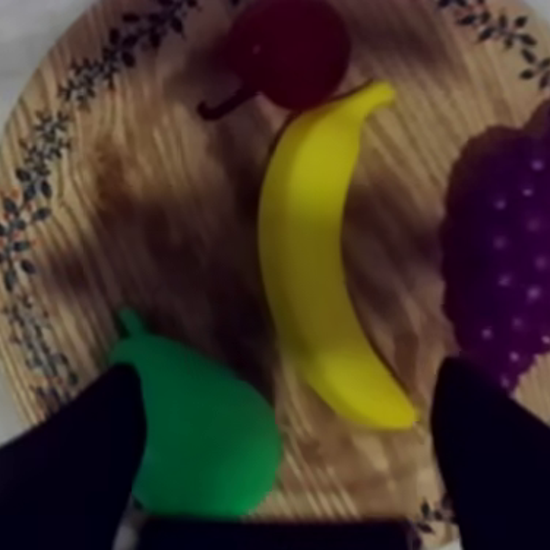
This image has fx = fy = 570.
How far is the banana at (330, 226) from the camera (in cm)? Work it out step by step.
Real span ≈ 12.3 cm
Endpoints: (322, 105), (343, 416)
Span in the image = sqrt((343 - 322)^2 + (416 - 105)^2) = 312 px
Depth = focal length * real span / span in the image = 570 * 12.3 / 312 = 22.5 cm
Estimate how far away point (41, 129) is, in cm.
20.5
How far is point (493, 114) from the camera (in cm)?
24.3
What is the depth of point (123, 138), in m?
0.22
